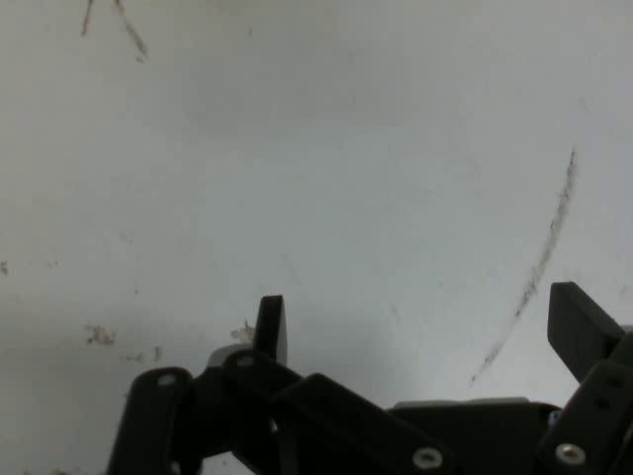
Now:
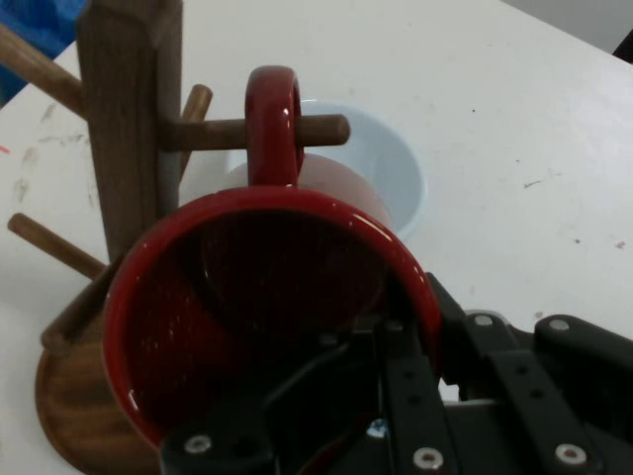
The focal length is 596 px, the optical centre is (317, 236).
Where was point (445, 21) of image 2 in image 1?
out of view
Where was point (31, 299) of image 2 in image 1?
out of view
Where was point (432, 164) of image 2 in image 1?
out of view
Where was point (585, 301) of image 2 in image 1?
out of view
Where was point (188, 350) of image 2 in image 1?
out of view
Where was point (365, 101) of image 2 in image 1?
out of view
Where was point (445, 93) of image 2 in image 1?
out of view
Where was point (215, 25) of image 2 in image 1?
out of view
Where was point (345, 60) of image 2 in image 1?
out of view
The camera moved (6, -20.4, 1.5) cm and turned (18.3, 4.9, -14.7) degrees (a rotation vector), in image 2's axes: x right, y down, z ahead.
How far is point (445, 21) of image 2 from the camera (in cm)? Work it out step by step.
In image 1: out of view, so can't triangulate
Depth: about 70.8 cm
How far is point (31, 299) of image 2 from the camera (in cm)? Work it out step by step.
In image 1: out of view, so can't triangulate
Depth: about 42.5 cm
